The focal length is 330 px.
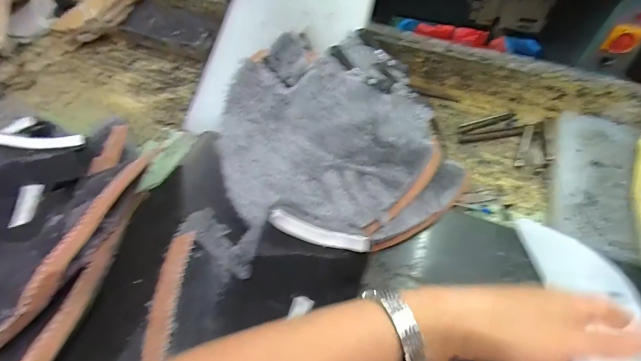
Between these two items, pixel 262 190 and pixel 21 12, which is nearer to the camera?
pixel 262 190

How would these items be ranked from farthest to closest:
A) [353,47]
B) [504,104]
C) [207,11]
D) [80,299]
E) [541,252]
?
[207,11]
[504,104]
[353,47]
[541,252]
[80,299]

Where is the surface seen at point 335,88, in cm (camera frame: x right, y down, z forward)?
(1.7, -10.1, 36.4)

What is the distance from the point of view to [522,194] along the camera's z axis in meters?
0.40

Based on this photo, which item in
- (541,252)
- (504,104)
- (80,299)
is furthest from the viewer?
(504,104)

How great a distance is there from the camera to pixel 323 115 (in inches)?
13.86

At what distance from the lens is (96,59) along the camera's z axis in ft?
1.81

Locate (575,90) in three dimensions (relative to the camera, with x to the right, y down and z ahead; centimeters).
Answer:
(32.7, -11.6, 42.8)

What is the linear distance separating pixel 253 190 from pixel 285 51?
0.625 feet

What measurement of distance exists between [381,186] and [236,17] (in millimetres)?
329

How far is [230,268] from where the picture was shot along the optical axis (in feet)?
0.95

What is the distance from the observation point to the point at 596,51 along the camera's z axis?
996 mm

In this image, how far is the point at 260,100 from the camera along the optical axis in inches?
13.52

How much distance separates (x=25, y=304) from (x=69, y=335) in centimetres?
3.8

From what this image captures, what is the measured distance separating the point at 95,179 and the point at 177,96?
0.666ft

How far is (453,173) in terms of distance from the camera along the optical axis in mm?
367

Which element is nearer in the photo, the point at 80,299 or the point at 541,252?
the point at 80,299

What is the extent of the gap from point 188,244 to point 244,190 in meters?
0.07

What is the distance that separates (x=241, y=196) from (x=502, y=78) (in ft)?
1.24

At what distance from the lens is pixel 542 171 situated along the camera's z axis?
16.25 inches

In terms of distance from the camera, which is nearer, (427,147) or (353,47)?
(427,147)

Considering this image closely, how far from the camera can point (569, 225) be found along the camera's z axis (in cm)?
33.6

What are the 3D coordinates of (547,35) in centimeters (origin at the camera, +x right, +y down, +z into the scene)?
(76.1, -48.5, 112.2)
